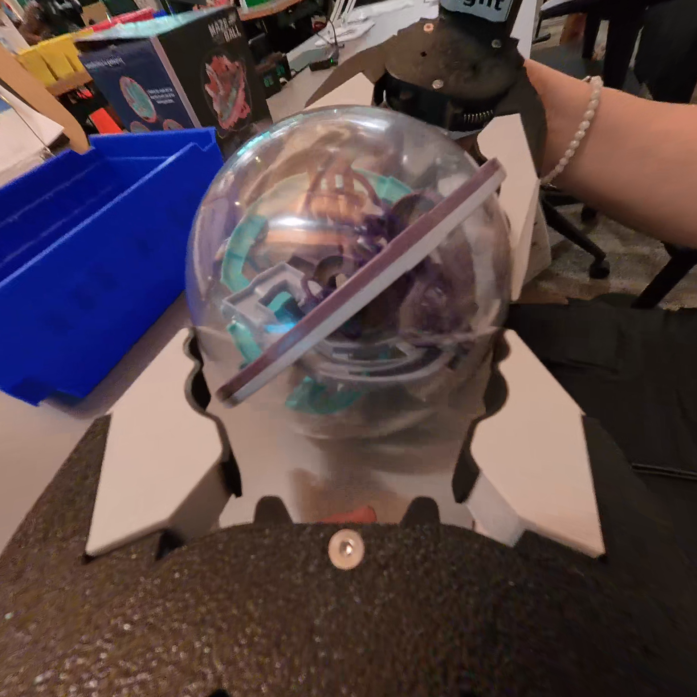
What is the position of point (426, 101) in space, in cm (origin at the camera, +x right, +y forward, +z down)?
(4.5, 16.9, -14.3)

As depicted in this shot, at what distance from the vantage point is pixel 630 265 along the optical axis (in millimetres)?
1148

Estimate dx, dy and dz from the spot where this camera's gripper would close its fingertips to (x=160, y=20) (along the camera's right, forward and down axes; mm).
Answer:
(-277, 279, -471)

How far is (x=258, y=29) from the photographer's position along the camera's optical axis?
103.20 inches

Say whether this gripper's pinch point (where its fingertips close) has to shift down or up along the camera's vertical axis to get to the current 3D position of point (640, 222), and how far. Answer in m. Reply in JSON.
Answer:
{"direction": "up", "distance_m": 0.080}

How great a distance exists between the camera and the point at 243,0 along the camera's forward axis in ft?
8.839

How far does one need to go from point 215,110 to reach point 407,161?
0.503 meters

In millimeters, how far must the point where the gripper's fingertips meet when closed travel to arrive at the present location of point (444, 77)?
148

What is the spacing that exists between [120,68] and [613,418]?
702 mm

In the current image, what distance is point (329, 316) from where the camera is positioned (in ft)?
0.277

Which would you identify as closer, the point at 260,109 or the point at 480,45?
the point at 480,45

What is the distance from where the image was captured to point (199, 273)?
0.370 feet

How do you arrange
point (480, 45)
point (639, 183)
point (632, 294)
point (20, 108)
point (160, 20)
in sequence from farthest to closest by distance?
point (632, 294) > point (160, 20) > point (20, 108) > point (639, 183) > point (480, 45)

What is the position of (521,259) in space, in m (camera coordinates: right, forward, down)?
(0.087, 0.146, -0.044)

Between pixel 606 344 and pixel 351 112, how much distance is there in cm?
29.1

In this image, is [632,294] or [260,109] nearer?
[260,109]

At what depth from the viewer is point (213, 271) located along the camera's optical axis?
109mm

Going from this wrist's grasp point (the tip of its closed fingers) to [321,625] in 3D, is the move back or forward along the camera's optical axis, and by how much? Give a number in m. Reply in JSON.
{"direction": "back", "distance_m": 0.111}

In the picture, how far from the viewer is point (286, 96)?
0.702 metres

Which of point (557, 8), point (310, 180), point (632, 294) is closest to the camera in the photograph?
point (310, 180)

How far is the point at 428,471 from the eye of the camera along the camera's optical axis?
0.175 metres

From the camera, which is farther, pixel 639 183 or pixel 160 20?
pixel 160 20

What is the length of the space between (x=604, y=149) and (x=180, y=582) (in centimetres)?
30.7

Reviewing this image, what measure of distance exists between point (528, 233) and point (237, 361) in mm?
152

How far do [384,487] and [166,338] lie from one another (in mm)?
245

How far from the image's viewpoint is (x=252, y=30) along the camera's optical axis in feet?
8.530

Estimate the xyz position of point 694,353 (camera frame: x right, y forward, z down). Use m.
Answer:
(0.285, 0.241, 0.004)
